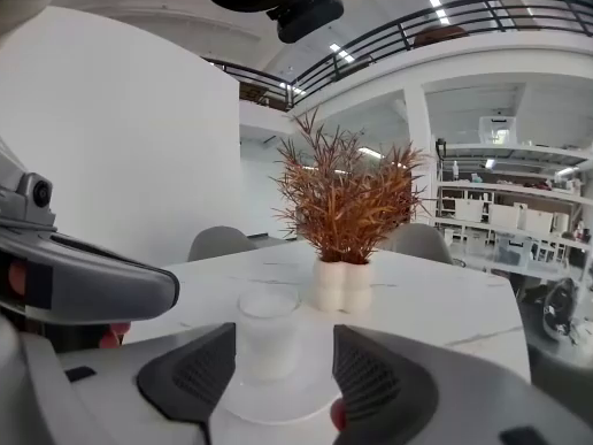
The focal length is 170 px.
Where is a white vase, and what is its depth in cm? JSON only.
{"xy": [329, 276], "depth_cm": 23.2}
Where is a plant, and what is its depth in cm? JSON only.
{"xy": [331, 207], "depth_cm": 19.4}
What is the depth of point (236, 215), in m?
1.432
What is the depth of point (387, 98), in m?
1.728
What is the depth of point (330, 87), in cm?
215.6
